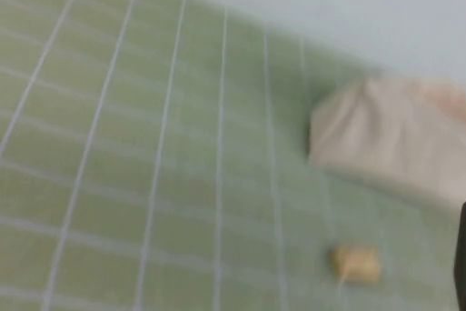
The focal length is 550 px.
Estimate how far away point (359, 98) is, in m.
0.45
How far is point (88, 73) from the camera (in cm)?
42.4
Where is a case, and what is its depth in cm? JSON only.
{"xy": [418, 137], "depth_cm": 44.7}
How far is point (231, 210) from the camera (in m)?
0.40
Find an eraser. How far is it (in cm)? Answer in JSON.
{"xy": [357, 265], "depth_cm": 40.2}
